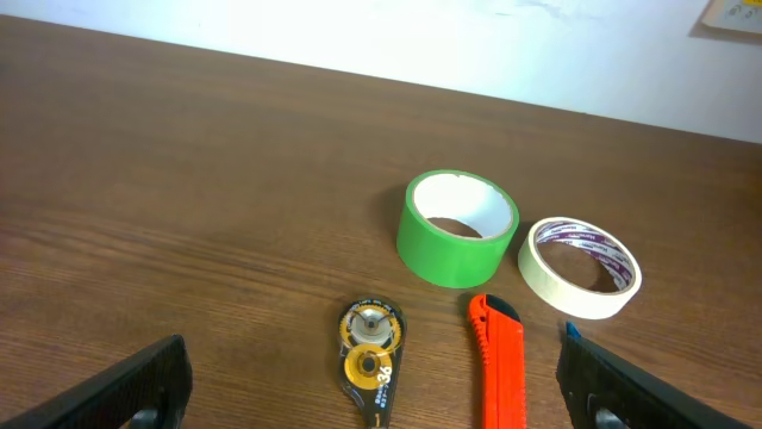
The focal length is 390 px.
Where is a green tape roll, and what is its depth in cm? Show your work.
Position in the image: (454, 260)
Endpoints: (404, 207), (503, 250)
Apparent size = √((503 - 404)² + (250 - 207)²) = 108 px
Actual size ≈ 8.0 cm
Distance = focal length × actual size / apparent size = 390 × 8.0 / 108 = 28.9 cm
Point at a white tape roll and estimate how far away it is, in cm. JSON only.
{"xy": [588, 304], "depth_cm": 28.4}
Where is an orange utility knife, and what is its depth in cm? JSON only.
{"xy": [493, 316], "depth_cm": 26.7}
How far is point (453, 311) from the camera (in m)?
0.284
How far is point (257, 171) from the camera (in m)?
0.382
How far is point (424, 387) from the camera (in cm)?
23.9
